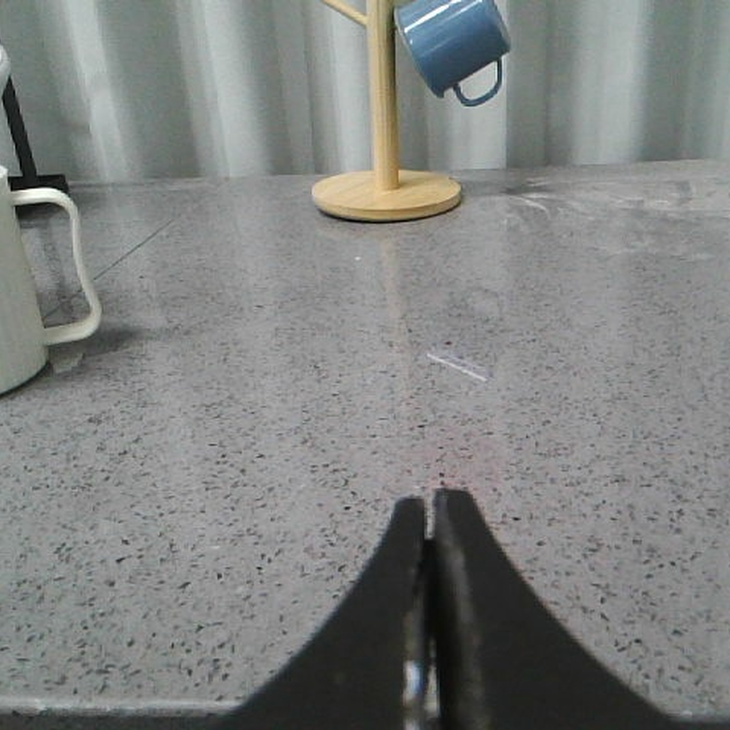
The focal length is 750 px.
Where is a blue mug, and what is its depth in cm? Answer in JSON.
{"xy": [452, 37], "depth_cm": 55.5}
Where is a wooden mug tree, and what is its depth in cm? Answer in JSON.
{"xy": [380, 193], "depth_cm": 62.3}
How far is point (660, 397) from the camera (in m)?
0.32
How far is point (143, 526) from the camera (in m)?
0.26
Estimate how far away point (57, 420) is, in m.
0.33
